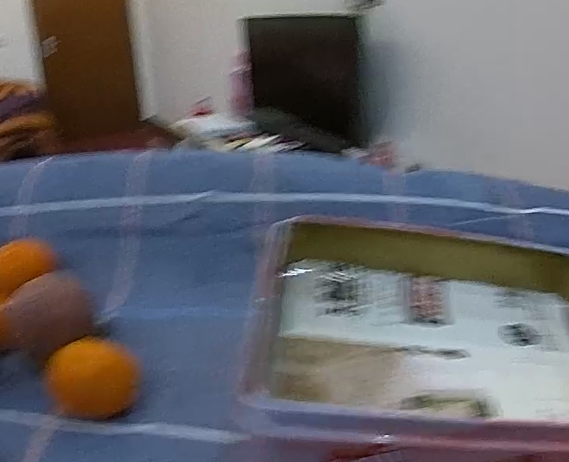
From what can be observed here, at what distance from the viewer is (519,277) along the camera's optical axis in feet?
0.934

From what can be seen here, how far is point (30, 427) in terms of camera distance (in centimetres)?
18.1

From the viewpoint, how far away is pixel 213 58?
2839 mm

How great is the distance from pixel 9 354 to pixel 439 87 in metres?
1.413

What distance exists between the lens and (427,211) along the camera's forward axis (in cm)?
31.6

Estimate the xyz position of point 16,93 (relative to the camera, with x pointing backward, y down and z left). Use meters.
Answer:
(-3.221, -1.162, 1.942)

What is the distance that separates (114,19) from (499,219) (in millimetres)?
4390

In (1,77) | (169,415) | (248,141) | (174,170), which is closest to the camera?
(169,415)

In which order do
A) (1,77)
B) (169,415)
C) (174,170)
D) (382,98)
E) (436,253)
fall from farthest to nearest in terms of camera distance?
(1,77)
(382,98)
(174,170)
(436,253)
(169,415)

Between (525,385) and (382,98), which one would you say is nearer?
(525,385)

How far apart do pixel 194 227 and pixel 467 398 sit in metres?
0.197

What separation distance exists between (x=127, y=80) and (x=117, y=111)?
31.6 centimetres

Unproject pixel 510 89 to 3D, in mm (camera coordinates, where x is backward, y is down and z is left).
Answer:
(-1154, -397, -607)

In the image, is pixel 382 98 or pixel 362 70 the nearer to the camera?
pixel 362 70

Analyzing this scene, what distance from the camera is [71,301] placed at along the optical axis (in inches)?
8.24

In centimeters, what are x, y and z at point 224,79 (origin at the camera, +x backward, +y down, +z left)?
(-275.2, -90.1, 31.0)

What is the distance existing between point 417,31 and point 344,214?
131.4 cm

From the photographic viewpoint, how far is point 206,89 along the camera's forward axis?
3.056 m

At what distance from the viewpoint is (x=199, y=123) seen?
2.232 meters

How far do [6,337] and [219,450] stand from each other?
136mm

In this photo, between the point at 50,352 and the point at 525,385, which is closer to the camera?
the point at 50,352

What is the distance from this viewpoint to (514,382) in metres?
0.227

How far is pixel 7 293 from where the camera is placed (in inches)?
10.41
